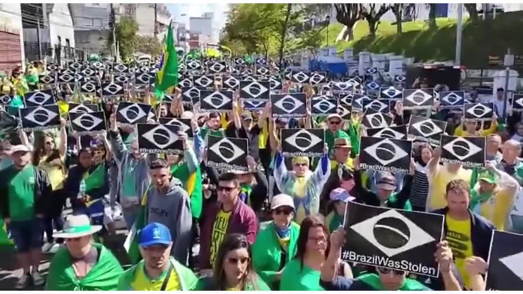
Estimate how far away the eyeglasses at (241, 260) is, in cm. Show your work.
Opposite edges: (228, 261), (250, 260)
Actual span ≈ 12.5 cm
Apparent span = sqrt((250 - 228)^2 + (261 - 260)^2) = 22 px
Focal length ≈ 650 px
Distance from the camera = focal length * actual span / apparent span = 650 * 12.5 / 22 = 369.3 cm
